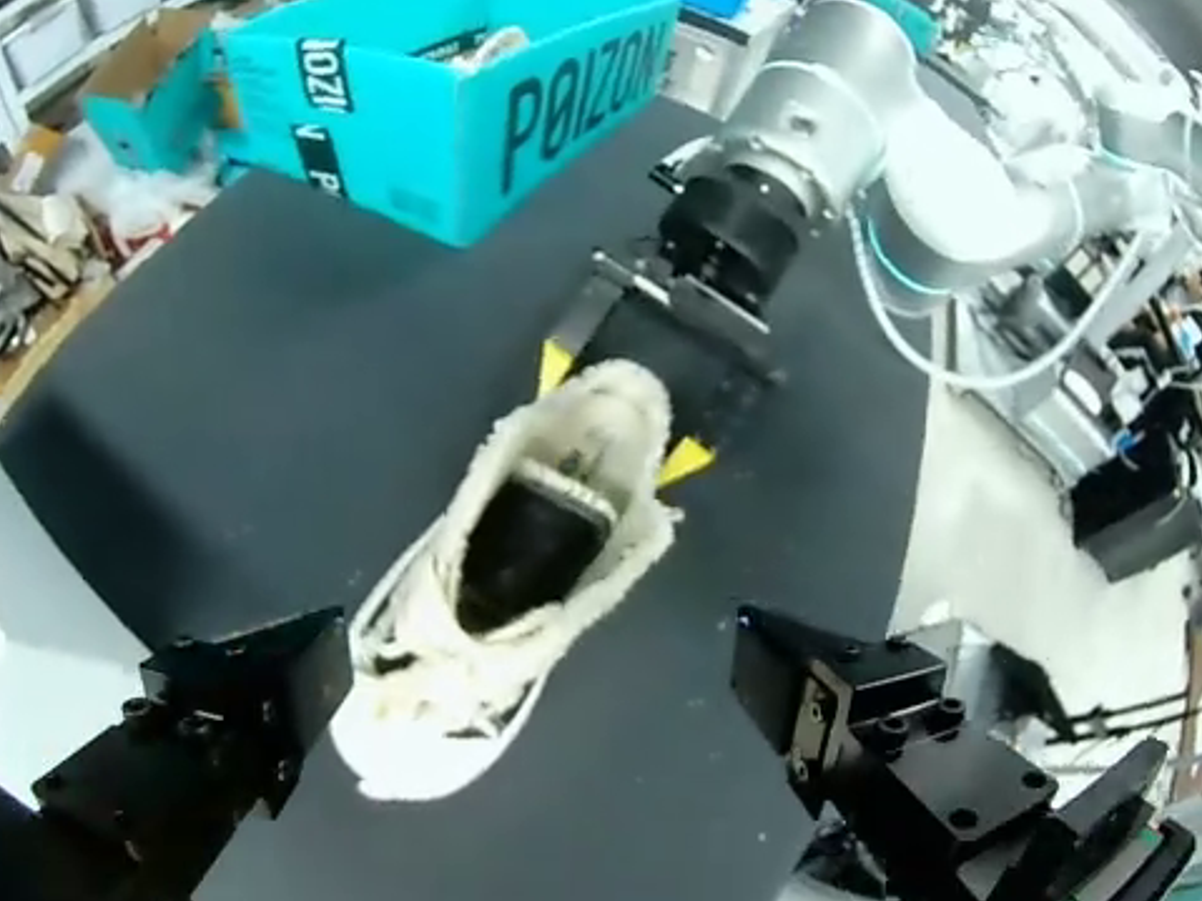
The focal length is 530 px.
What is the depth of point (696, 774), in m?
0.25
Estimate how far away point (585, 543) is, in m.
0.23
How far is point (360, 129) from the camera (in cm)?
33.6
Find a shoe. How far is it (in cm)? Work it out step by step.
Position in the image: (555, 525)
Edges: (434, 524), (575, 637)
Apparent span = sqrt((575 - 434)**2 + (637 - 524)**2) = 181 px
True span ~ 7.2 cm
Distance from the camera = focal length * true span / apparent span = 530 * 7.2 / 181 = 21.1 cm
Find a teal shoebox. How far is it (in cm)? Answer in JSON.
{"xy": [355, 104], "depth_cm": 31.6}
